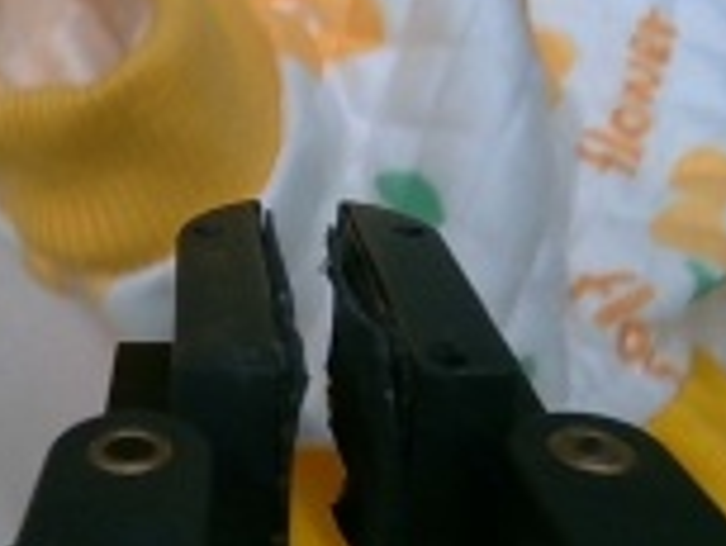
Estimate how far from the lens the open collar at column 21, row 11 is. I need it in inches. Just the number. 5.9
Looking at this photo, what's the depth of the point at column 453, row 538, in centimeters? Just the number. 8.1
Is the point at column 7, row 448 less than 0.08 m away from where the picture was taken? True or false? False.
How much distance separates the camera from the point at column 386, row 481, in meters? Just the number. 0.081
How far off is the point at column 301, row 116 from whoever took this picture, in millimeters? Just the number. 121
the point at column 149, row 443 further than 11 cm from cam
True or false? False.
